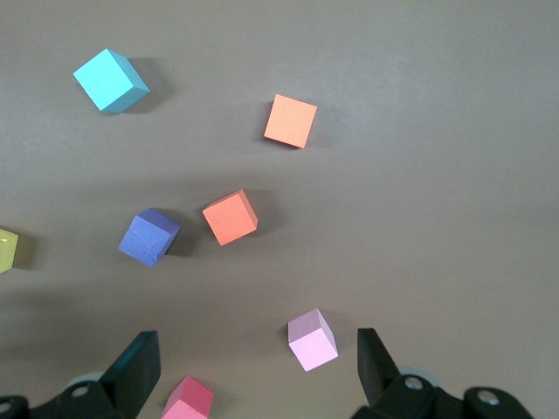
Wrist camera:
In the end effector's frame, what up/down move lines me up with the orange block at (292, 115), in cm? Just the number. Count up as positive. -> 15.4
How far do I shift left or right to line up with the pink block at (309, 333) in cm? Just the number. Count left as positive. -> -5.9
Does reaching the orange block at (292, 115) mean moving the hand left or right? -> right
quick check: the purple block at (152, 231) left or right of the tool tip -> left
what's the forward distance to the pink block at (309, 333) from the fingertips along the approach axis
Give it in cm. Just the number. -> 35.1
